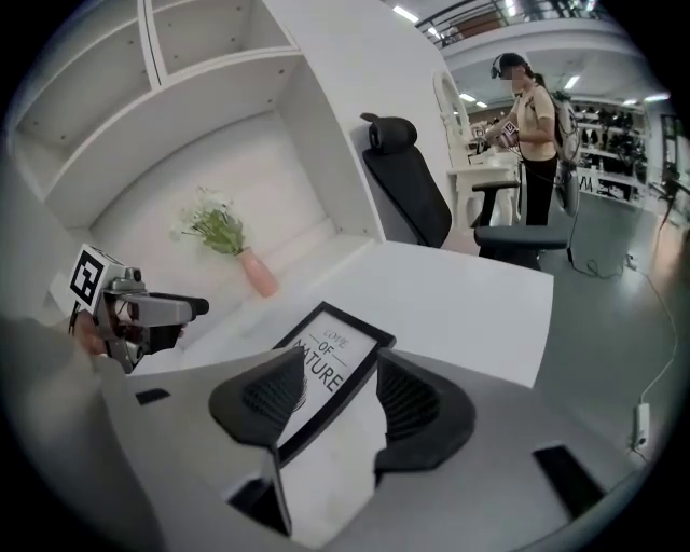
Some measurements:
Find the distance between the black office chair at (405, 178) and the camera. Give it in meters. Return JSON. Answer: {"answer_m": 0.565}
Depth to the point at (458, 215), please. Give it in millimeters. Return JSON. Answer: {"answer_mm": 1126}
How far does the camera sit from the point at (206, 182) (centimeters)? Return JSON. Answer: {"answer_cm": 34.5}
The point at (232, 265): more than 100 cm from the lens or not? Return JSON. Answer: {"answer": false}
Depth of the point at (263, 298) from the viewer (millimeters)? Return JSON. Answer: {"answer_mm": 407}
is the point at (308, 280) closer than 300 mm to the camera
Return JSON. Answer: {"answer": false}
